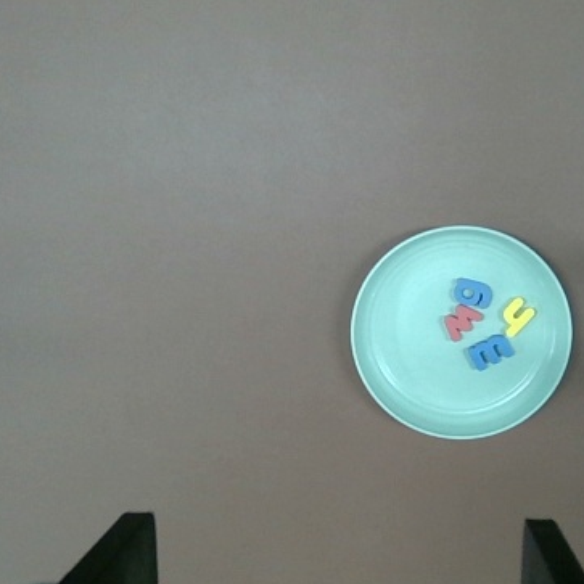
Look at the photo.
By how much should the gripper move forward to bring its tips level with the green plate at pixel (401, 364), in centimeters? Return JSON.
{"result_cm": 43.6}
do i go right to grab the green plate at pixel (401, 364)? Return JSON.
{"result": true}
